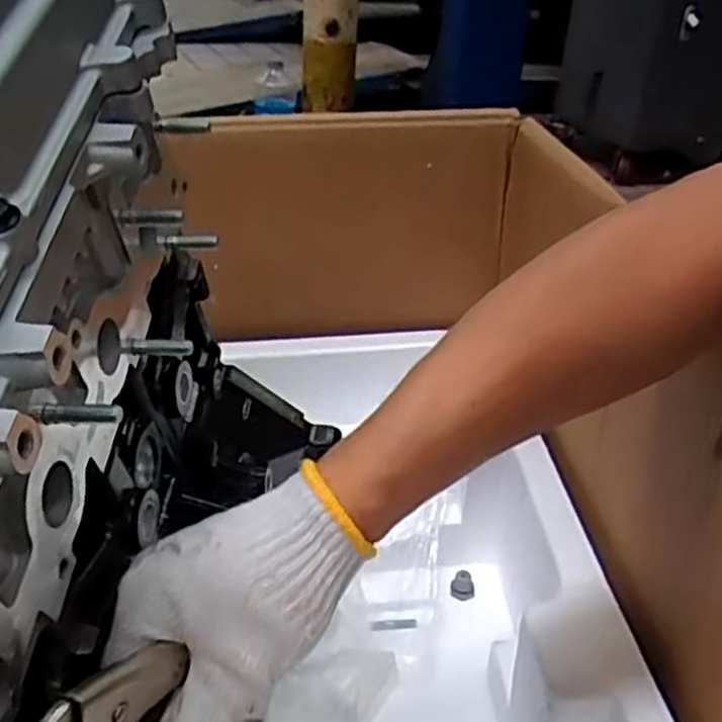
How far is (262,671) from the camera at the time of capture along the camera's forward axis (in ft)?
1.042

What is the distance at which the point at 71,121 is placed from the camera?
288 millimetres

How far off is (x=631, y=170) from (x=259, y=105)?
102.8 centimetres

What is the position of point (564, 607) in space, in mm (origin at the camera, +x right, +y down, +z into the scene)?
(140, 169, 531)

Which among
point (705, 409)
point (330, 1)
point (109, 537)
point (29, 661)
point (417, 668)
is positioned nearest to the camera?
point (29, 661)

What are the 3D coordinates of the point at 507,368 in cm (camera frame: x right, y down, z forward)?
(6.5, 0.3, 34.6)

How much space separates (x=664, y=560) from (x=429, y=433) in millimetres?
226

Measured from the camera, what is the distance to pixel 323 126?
776mm

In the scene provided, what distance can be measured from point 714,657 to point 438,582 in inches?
14.46

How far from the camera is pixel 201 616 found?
315 mm

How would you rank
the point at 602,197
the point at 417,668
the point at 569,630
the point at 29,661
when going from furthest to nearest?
the point at 417,668 → the point at 602,197 → the point at 569,630 → the point at 29,661

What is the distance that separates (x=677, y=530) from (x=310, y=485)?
25.0 centimetres

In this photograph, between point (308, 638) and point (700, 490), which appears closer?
point (308, 638)

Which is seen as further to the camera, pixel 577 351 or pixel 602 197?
pixel 602 197

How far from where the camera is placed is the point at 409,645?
710mm

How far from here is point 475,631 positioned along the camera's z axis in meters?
0.740

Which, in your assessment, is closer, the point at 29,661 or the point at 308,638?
the point at 29,661

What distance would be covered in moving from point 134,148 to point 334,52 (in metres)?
1.880

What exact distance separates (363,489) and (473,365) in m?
0.074

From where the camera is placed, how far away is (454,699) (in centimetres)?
67.0

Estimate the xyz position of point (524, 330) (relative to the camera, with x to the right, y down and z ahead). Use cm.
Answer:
(7.2, -1.4, 34.2)

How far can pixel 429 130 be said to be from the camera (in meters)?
0.767

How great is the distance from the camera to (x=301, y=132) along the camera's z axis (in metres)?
0.778
